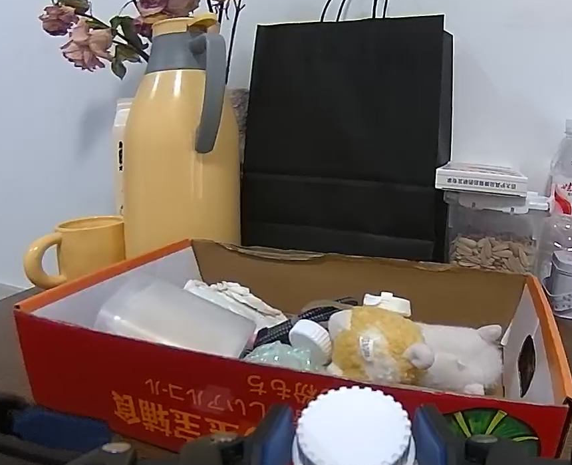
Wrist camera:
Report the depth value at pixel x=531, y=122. 584 millimeters
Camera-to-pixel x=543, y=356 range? 249 millimeters
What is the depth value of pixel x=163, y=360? 240 millimeters
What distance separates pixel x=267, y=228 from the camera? 643 millimeters
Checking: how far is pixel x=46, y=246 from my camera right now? 539 millimeters
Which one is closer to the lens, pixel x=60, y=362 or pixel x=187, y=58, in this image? Pixel x=60, y=362
